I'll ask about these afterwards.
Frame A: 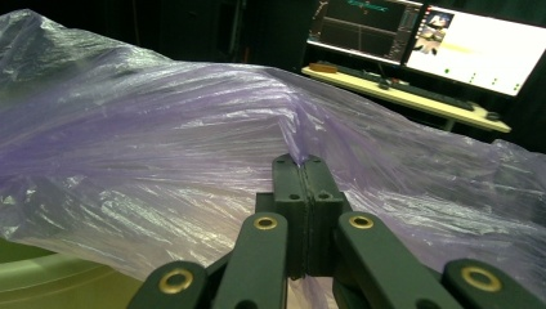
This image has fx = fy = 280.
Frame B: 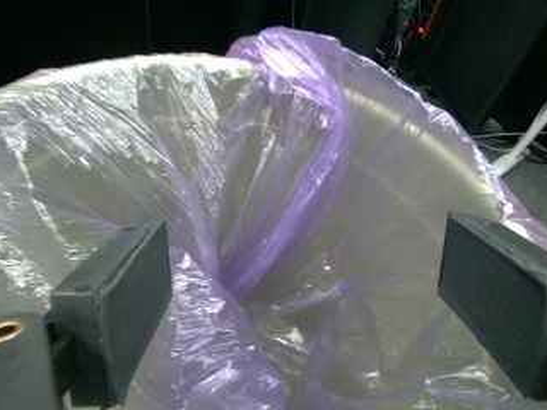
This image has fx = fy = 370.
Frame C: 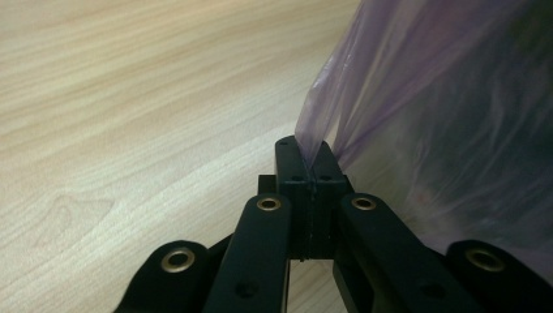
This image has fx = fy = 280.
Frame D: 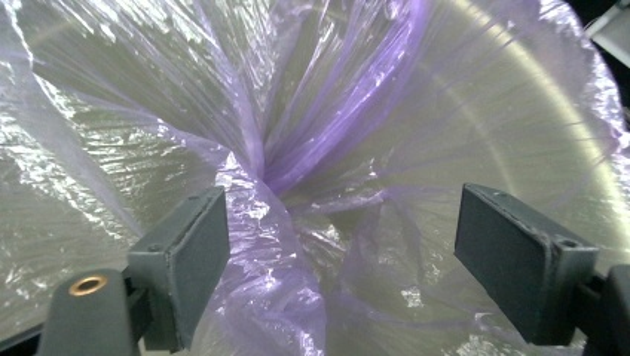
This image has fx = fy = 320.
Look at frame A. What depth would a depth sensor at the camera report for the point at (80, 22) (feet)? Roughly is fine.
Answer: 4 ft
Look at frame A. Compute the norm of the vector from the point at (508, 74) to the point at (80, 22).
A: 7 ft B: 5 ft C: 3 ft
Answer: A
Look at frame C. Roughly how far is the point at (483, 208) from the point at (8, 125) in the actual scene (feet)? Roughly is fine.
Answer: 1 ft
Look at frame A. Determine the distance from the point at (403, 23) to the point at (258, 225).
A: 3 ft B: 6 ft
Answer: B
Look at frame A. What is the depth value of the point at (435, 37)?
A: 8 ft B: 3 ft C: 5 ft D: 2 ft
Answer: C
